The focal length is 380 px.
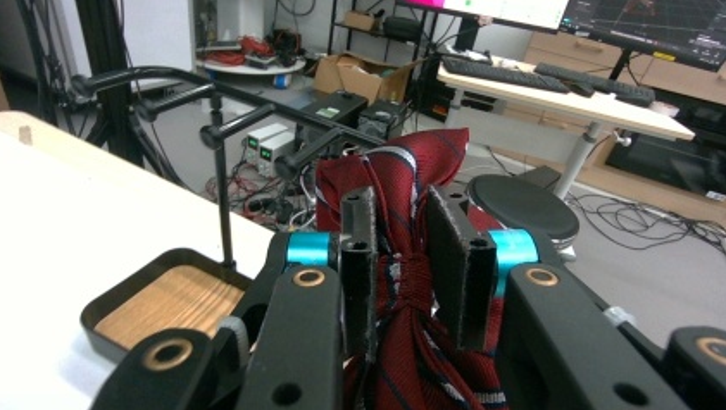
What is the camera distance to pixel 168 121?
2021 millimetres

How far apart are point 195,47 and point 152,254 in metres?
2.341

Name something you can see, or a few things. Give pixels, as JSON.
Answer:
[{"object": "red tie", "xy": [411, 283]}]

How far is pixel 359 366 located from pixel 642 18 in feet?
5.599

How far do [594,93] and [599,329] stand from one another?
1576 millimetres

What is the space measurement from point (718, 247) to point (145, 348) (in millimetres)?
2640

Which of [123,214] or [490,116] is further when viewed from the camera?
[490,116]

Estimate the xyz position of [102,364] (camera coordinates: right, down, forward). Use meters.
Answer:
(-0.186, 0.114, 0.265)

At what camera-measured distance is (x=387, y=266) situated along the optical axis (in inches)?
4.04

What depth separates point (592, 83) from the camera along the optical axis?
4.552 ft

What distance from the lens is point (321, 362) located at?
0.050 meters

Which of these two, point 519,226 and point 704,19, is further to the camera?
point 704,19

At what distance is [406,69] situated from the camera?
2544 millimetres

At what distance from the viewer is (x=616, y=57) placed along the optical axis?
1.928 m

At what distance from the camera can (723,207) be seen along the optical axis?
199.3cm

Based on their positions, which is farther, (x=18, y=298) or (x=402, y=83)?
(x=402, y=83)

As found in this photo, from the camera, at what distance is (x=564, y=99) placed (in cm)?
119.9

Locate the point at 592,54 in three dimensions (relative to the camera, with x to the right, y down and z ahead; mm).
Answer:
(1209, -796, 1964)
